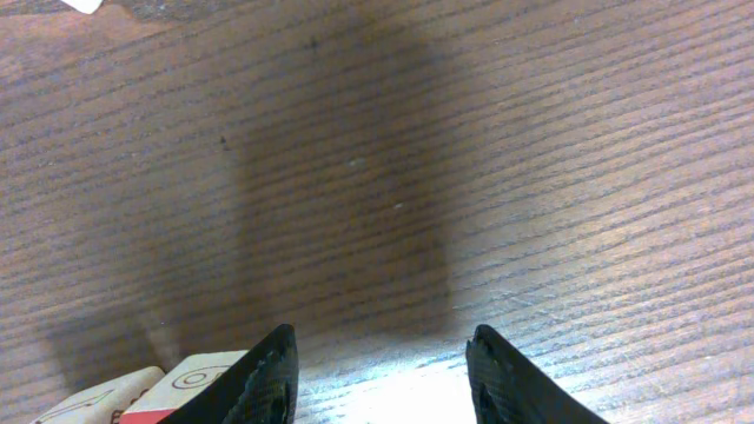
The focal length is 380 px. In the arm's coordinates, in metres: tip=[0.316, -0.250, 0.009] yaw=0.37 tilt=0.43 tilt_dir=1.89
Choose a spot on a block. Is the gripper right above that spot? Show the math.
Block: pixel (98, 405)
Where the gripper would land: (375, 324)
Gap right in the image: about -0.068 m
Gap up in the image: about -0.014 m
Image right, in the arm's axes = (cos(yaw), sin(yaw)) = (cos(0.37), sin(0.37)) = (0.932, 0.362)
Image up, in the arm's axes = (-sin(yaw), cos(yaw)) = (-0.362, 0.932)
Move = gap right * image right + gap up * image up = -0.068 * (0.932, 0.362) + (-0.014) * (-0.362, 0.932) = (-0.058, -0.038) m
Goal = tip + move = (0.316, -0.250) + (-0.058, -0.038) = (0.258, -0.288) m
Length of the move = sqrt((-0.058)^2 + (-0.038)^2) = 0.069 m
Lined up (within 0.02 m)? 0.069 >= 0.02, so no
